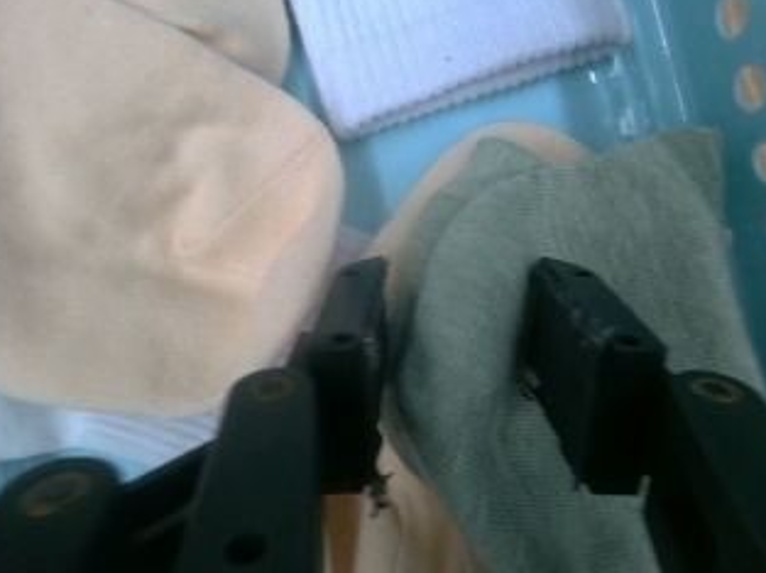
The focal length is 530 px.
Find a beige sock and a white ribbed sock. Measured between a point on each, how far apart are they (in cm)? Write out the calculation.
Beige sock: pixel (111, 194), depth ≈ 11.0 cm
White ribbed sock: pixel (441, 33), depth ≈ 11.8 cm
Gap in the image plane ≈ 7.8 cm
Depth gap = 11.8 - 11.0 = 0.8 cm
Total distance = √(gap in the image plane² + depth gap²) = √(7.8² + 0.8²) = 7.8 cm
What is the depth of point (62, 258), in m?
0.108
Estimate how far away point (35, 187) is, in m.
0.105
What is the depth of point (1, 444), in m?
0.118
